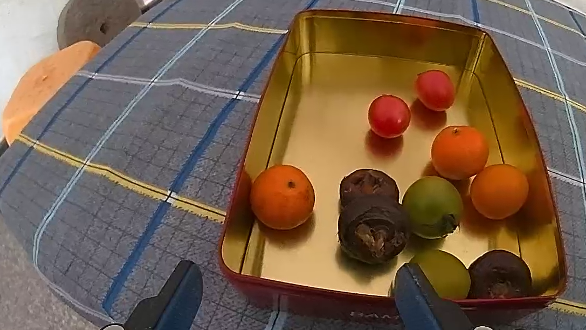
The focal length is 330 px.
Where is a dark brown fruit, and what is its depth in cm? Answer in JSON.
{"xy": [374, 223], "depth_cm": 16.3}
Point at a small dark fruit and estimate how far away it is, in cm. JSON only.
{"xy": [365, 181], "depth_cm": 19.1}
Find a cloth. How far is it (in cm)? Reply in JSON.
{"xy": [147, 130], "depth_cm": 26.1}
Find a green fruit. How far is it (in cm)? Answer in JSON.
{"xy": [431, 203], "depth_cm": 17.1}
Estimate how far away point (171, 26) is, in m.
0.374
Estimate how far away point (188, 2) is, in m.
0.414
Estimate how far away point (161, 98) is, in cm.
28.5
